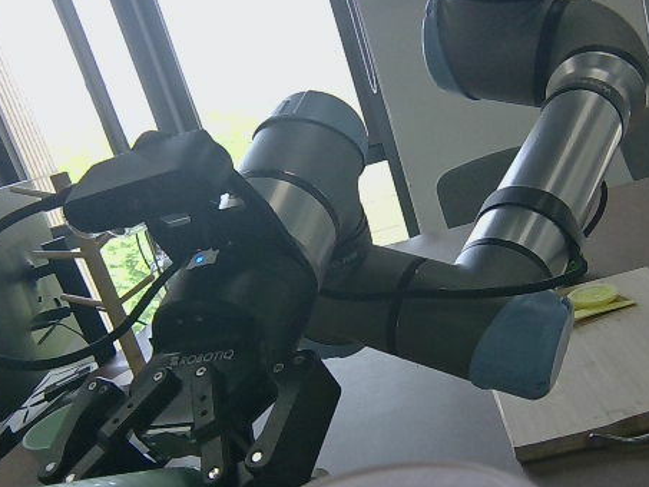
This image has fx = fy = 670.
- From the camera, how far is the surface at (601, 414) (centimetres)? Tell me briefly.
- Relative to the camera, the surface at (601, 414) sits at a depth of 55.4 cm.
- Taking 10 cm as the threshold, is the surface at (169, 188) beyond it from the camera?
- Yep
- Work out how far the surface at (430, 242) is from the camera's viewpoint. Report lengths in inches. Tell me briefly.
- The surface at (430, 242) is at a depth of 51.7 in.
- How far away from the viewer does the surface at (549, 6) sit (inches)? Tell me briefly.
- In camera coordinates, the surface at (549, 6) has a depth of 22.1 in.
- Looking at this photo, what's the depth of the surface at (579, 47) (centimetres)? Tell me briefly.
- In this image, the depth of the surface at (579, 47) is roughly 53.4 cm.
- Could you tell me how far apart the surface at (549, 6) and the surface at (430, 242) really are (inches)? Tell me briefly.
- Going straight from the surface at (549, 6) to the surface at (430, 242) covers 30.6 in.
